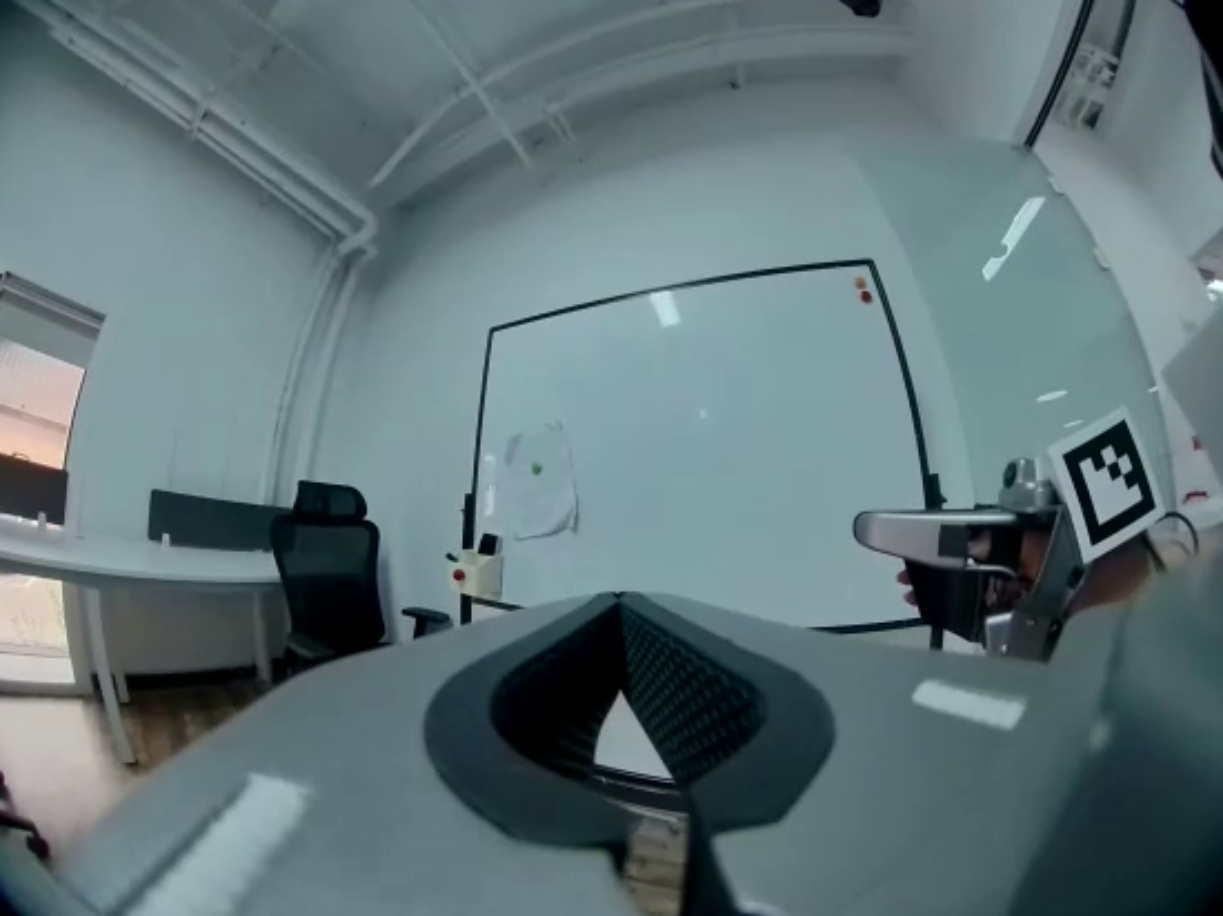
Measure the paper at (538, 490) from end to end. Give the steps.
Real size ~ 29.3 cm
Edges: (530, 433), (545, 536)
Size in pixels = sqrt((545 - 530)**2 + (536 - 433)**2) = 104 px
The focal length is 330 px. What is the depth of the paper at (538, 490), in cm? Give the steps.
Depth = focal length * real size / size in pixels = 330 * 29.3 / 104 = 93.0 cm
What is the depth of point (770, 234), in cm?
119.5
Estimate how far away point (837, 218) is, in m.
1.113
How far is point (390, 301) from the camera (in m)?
2.008
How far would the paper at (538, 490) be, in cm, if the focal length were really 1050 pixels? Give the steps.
Depth = focal length * real size / size in pixels = 1050 * 29.3 / 104 = 295.8 cm
